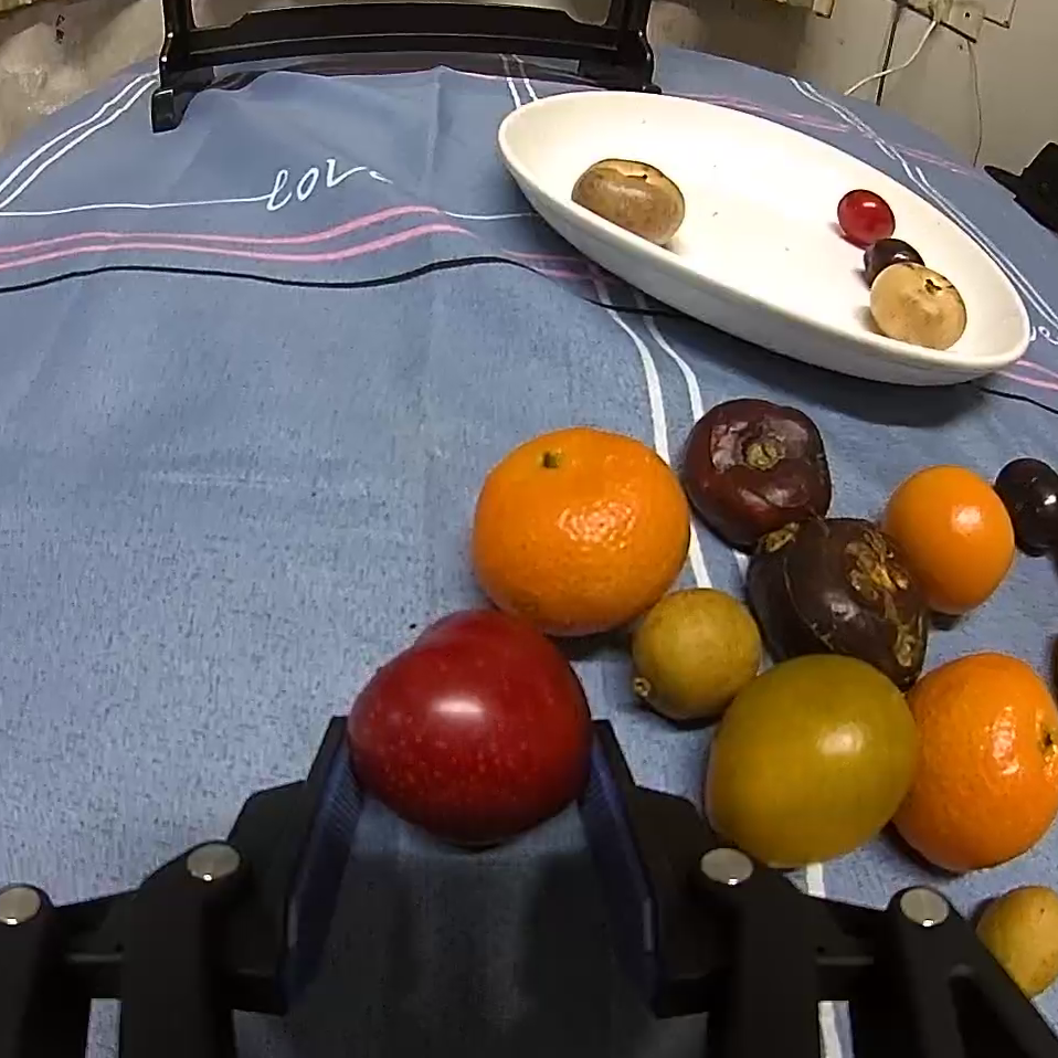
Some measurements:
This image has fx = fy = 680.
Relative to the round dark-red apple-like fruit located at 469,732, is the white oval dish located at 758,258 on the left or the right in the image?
right
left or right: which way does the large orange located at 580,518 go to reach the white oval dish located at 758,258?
right
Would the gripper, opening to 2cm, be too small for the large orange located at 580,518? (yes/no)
yes
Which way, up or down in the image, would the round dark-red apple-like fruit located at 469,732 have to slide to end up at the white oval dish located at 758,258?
up
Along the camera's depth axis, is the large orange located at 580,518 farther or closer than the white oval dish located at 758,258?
closer
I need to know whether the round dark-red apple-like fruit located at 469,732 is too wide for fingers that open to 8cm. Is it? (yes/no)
no
